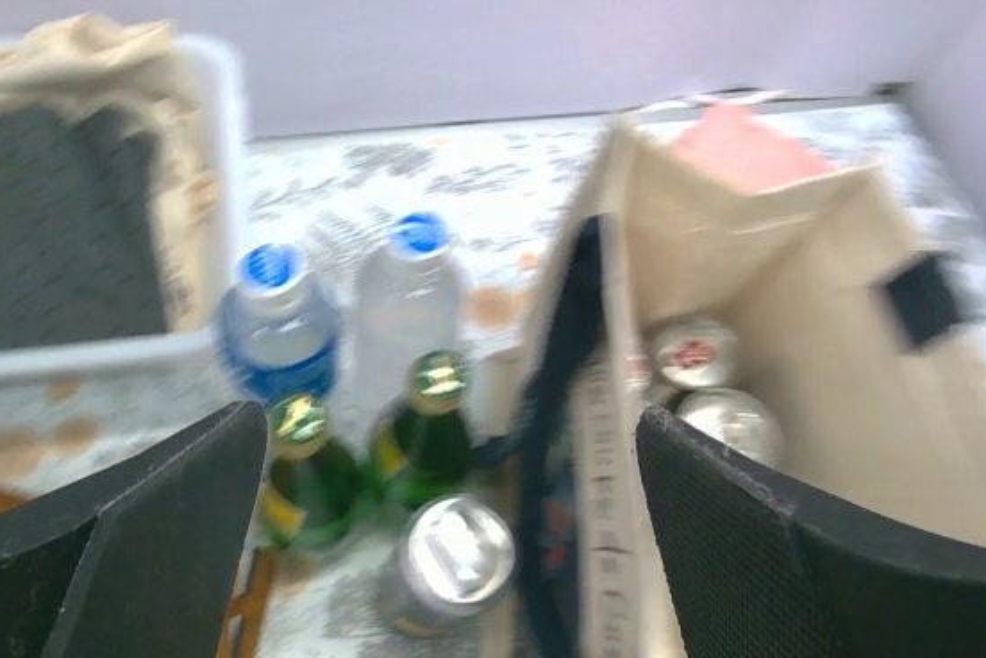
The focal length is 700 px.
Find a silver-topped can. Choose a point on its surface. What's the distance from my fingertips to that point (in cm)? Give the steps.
Where the fingertips would meet: pixel (445, 420), depth ≈ 14.9 cm
Silver-topped can: pixel (449, 571), depth ≈ 32.5 cm
Forward = object depth − fingertip depth = 32.5 − 14.9 = 17.6 cm
Right of the fingertips ≈ 0.0 cm
Down from the fingertips ≈ 9.1 cm
Total distance = √(forward² + right² + down²) = √(17.6² + 0.0² + 9.1²) = 19.8 cm
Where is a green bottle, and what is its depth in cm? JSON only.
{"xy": [420, 444], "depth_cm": 36.5}
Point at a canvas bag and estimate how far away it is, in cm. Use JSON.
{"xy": [826, 283], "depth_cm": 35.8}
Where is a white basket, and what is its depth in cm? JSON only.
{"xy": [213, 59], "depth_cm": 51.5}
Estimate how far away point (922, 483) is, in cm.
31.3
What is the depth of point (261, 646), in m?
0.430
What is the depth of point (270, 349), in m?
0.343
